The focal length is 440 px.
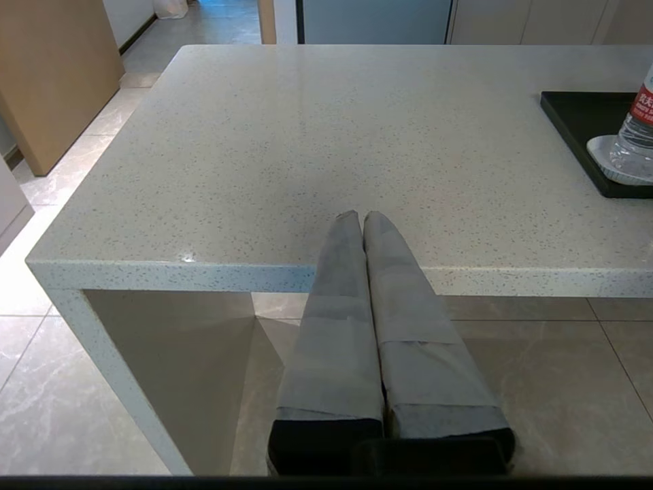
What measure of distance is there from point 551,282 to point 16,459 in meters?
1.295

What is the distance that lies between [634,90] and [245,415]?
3.631 feet

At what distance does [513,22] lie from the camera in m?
1.914

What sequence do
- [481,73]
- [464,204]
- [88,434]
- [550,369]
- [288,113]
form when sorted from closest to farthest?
[464,204]
[288,113]
[481,73]
[88,434]
[550,369]

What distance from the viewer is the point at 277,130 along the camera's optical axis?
0.598m

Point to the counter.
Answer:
[306,150]

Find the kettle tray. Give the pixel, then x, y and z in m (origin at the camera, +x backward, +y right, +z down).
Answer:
(571, 119), at (-0.613, 0.338, -0.173)

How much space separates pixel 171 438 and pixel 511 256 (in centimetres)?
56.2

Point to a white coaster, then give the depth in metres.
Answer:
[599,145], 0.543 metres

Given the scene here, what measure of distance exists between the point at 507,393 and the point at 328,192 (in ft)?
3.369

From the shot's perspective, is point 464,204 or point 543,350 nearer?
point 464,204

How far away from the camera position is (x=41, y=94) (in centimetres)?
201.9

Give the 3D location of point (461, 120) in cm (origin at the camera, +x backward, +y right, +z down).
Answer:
(-62.4, 19.0, -17.5)

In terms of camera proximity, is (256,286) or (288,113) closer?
(256,286)

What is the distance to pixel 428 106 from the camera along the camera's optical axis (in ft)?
2.142

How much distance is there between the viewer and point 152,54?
10.909 feet

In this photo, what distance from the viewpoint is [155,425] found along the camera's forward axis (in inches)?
25.18

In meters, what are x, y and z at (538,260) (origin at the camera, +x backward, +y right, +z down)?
(-0.420, 0.201, 0.015)

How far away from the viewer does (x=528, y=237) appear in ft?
1.458

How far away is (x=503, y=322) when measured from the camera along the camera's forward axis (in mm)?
1407
